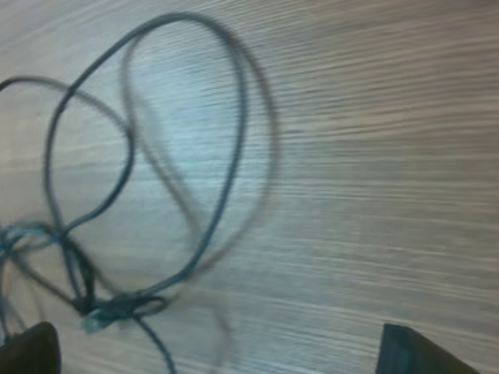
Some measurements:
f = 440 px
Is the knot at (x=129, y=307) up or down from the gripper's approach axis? Down.
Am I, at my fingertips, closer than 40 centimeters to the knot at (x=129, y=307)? Yes.
